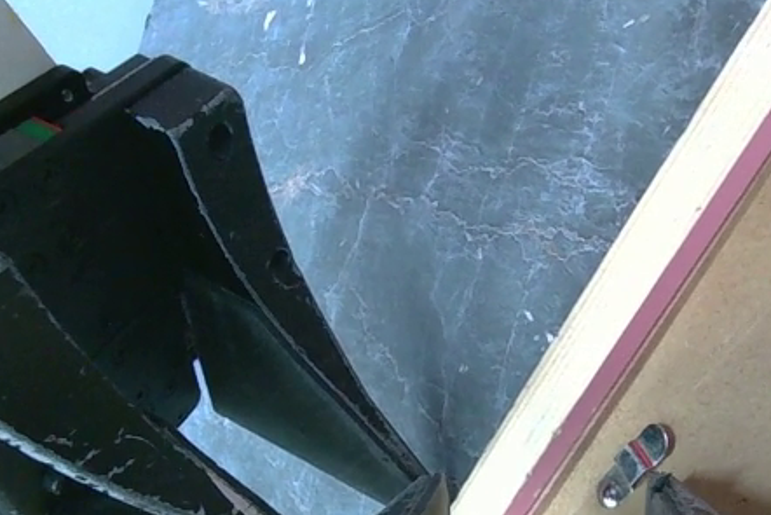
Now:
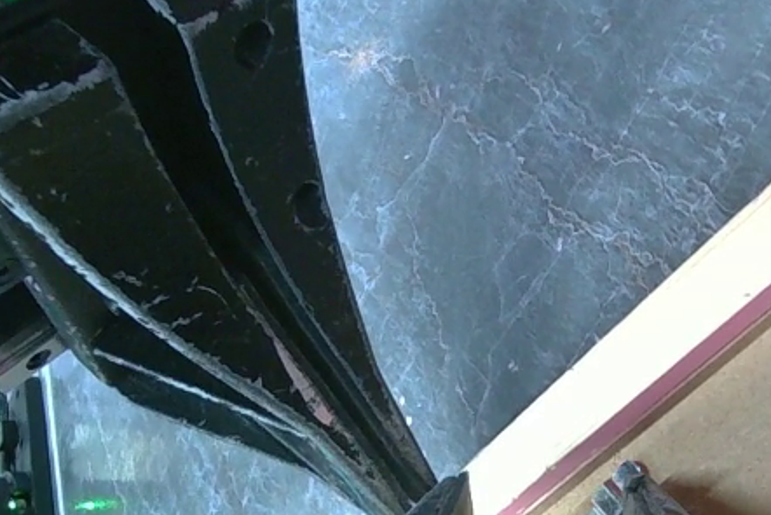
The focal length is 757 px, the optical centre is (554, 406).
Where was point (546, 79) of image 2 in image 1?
[442, 136]
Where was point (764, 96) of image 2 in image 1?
[609, 77]
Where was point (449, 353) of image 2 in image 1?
[407, 383]
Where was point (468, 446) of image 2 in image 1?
[440, 453]
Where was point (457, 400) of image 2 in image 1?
[422, 419]
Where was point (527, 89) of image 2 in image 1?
[429, 150]
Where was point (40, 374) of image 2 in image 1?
out of view
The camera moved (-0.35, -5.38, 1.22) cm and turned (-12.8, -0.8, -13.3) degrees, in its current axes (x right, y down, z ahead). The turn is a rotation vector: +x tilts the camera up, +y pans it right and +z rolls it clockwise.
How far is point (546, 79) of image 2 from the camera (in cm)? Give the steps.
Match in image 1: (442, 136)
Lens distortion: small
Corrected for the turn = (442, 136) rotated by (12.8, 0.8, 13.3) degrees = (534, -94)
Parallax in y = -94 - 79 = -173 px
Pixels from centre = -94 - 406 = -500 px
Depth = (focal length × move down - pixels from centre × move ahead) / parallax = (757 × (-5.38) - (-500) × 1.22) / (-173) = (-4072.66 - (-610)) / (-173) = -3462.66 / (-173) = 20.0 cm
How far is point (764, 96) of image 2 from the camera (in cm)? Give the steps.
Match in image 1: (609, 77)
Lens distortion: small
Corrected for the turn = (609, 77) rotated by (12.8, 0.8, 13.3) degrees = (733, -122)
Parallax in y = -122 - 96 = -218 px
Pixels from centre = -122 - 406 = -528 px
Depth = (focal length × move down - pixels from centre × move ahead) / parallax = (757 × (-5.38) - (-528) × 1.22) / (-218) = (-4072.66 - (-644.16)) / (-218) = -3428.5 / (-218) = 15.7 cm
